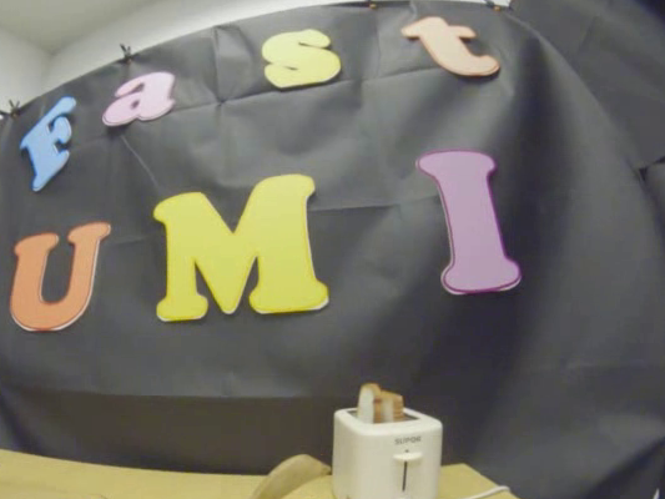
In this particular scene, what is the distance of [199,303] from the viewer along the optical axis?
742 millimetres

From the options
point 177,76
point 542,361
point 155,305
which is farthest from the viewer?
point 177,76

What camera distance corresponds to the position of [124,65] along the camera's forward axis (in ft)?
3.62

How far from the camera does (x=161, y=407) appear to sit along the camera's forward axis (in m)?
0.67

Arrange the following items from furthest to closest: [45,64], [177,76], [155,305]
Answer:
[45,64] > [177,76] > [155,305]

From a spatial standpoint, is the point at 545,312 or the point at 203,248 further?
the point at 203,248

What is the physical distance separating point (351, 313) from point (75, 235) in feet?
2.33

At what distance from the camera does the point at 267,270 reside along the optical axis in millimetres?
743

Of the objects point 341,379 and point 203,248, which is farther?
point 203,248

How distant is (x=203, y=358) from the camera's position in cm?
69.9

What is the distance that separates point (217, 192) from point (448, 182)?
0.47 metres

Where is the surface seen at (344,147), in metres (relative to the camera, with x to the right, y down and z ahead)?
(0.038, -0.242, 0.820)

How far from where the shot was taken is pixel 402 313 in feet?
2.23

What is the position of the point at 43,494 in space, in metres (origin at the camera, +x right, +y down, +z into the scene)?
(-0.459, 0.453, 0.407)

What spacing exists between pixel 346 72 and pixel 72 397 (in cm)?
109.0

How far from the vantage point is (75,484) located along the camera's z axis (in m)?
0.49

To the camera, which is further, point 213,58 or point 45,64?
point 45,64

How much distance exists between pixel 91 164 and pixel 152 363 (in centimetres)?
66.7

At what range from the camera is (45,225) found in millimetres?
889

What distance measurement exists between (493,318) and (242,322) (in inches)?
18.22

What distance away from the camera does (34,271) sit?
2.719 feet

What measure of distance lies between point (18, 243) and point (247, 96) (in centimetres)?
78.7

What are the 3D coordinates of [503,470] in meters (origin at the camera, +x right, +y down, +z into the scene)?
(0.357, 0.417, 0.588)
